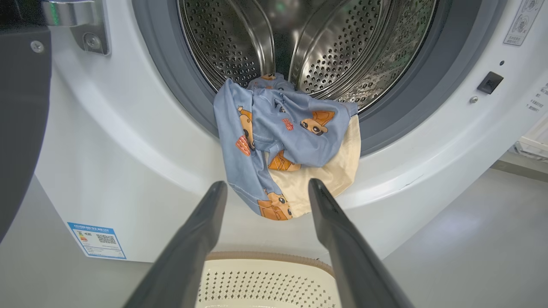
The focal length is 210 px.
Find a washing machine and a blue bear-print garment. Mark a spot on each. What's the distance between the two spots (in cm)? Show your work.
Washing machine: pixel (436, 62), depth ≈ 22.9 cm
Blue bear-print garment: pixel (275, 121), depth ≈ 21.8 cm
Offset across the image ≈ 19.5 cm
Depth offset = 22.9 - 21.8 = 1.1 cm
Straight-line distance = √(offset across the image² + depth offset²) = √(19.5² + 1.1²) = 19.5 cm
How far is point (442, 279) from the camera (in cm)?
54.1
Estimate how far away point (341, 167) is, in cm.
24.4
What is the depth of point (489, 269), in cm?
60.4
